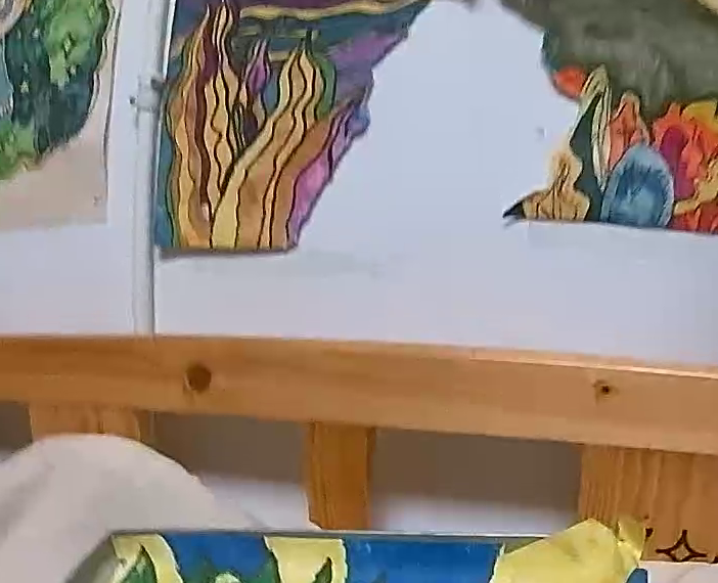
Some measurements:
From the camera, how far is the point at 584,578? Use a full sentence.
The estimated depth of the point at 584,578 from the camera is 401 mm.
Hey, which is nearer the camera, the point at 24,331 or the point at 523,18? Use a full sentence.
Out of the point at 24,331 and the point at 523,18, closest to the camera is the point at 523,18.
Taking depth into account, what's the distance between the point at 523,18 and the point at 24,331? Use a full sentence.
Between the point at 523,18 and the point at 24,331, the distance is 512 mm.
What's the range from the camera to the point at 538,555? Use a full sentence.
Seen from the camera, the point at 538,555 lies at a depth of 423 mm.
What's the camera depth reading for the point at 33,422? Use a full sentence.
In this image, the depth of the point at 33,422 is roughly 606 mm.
